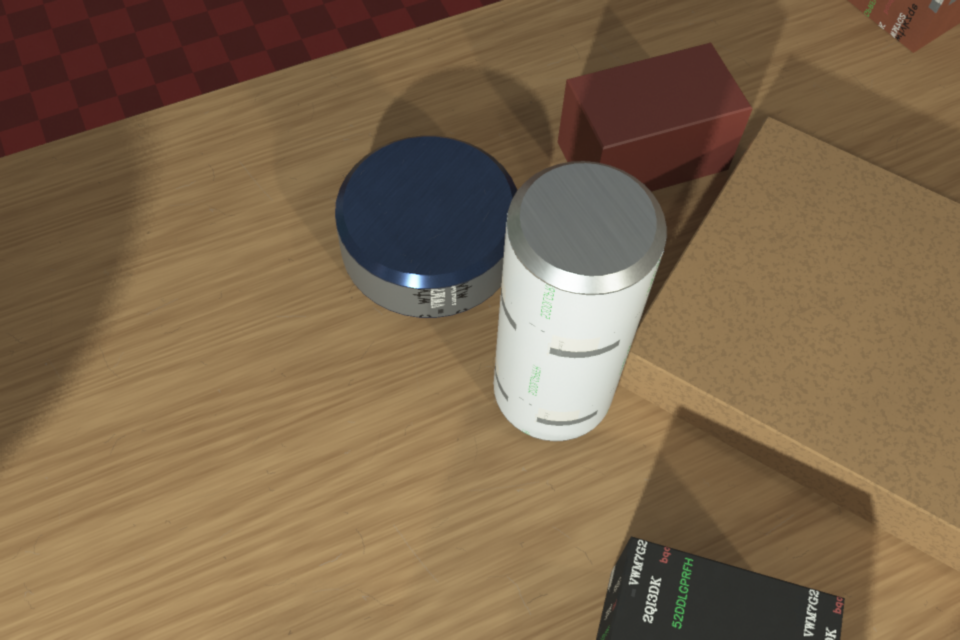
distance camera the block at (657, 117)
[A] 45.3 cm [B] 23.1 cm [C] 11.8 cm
[A]
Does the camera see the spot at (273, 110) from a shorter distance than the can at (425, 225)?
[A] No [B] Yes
[A]
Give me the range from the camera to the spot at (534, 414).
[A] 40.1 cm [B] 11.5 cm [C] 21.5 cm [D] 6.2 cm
[A]
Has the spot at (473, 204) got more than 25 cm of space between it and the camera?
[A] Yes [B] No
[A]
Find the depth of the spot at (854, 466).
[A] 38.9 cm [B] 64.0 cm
[A]
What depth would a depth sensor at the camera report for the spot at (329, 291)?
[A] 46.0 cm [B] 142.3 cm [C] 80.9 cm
[A]
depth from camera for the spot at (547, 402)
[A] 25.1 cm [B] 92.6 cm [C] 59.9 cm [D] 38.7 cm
[D]
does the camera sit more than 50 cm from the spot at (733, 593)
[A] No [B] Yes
[A]
